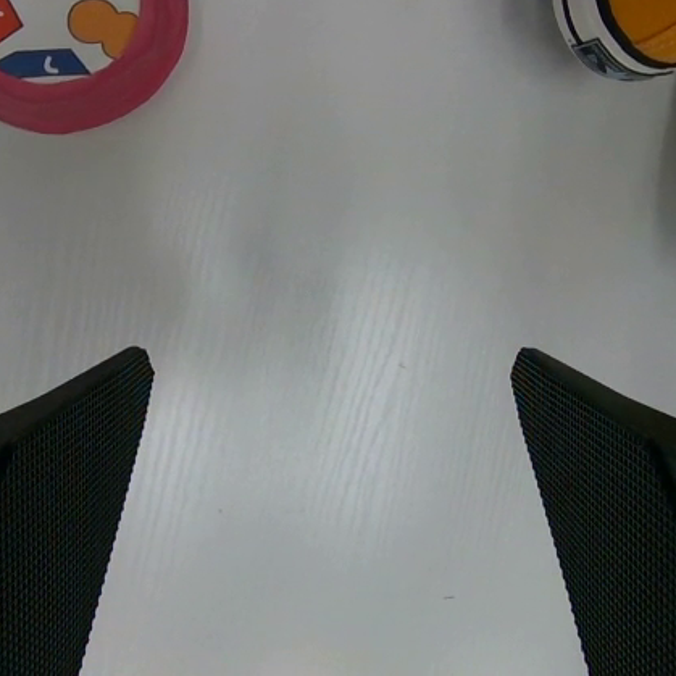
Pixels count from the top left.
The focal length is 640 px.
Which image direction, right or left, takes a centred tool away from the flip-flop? right
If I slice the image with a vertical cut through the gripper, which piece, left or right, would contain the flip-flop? left
